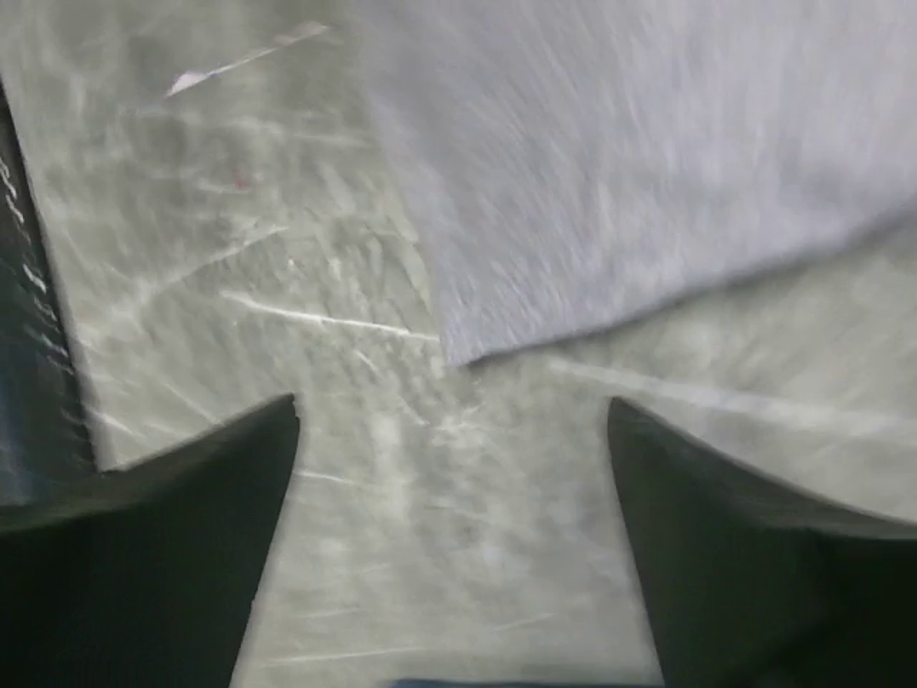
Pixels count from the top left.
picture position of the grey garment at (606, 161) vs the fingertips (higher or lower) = Higher.
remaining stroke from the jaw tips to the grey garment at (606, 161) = 0.10 m.
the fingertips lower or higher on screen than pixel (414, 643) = Higher.
